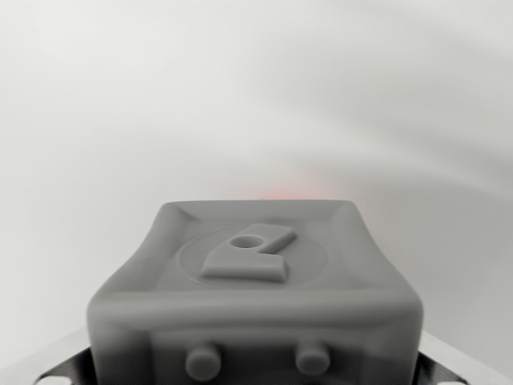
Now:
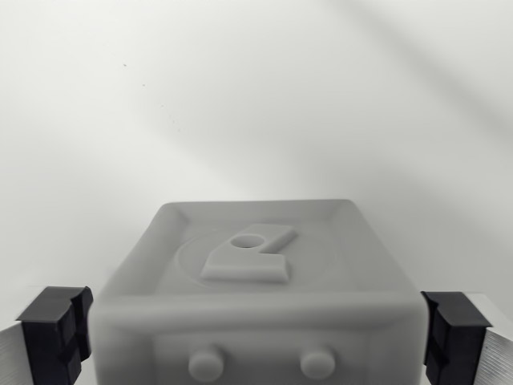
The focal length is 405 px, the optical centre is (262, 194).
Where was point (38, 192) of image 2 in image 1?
[106, 88]
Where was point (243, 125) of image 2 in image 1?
[193, 22]
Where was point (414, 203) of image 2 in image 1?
[292, 38]
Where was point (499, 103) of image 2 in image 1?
out of view
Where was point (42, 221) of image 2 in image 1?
[111, 103]
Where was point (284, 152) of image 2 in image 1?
[217, 31]
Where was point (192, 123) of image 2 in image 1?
[168, 29]
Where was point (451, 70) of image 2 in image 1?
out of view
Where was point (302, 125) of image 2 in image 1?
[222, 13]
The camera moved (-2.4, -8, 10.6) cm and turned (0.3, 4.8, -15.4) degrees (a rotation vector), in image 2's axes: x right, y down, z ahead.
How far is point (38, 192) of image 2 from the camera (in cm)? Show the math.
Match in image 1: (106, 88)
Lens distortion: small
With the camera's turn undone = (106, 88) rotated by (-0.3, -4.8, 15.4) degrees = (102, 43)
Shift in y = 43 - 192 = -149 px
Pixels from centre = 43 - 194 = -151 px
Depth = (focal length * move down - pixels from centre * move ahead) / shift = (405 * (-8) - (-151) * 10.6) / (-149) = (-3240 - (-1600.6)) / (-149) = -1639.4 / (-149) = 11.0 cm
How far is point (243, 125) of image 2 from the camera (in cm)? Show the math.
Match in image 1: (193, 22)
Lens distortion: small
With the camera's turn undone = (193, 22) rotated by (-0.3, -4.8, 15.4) degrees = (207, 5)
Shift in y = 5 - 125 = -120 px
Pixels from centre = 5 - 194 = -189 px
Depth = (focal length * move down - pixels from centre * move ahead) / shift = (405 * (-8) - (-189) * 10.6) / (-120) = (-3240 - (-2003.4)) / (-120) = -1236.6 / (-120) = 10.3 cm
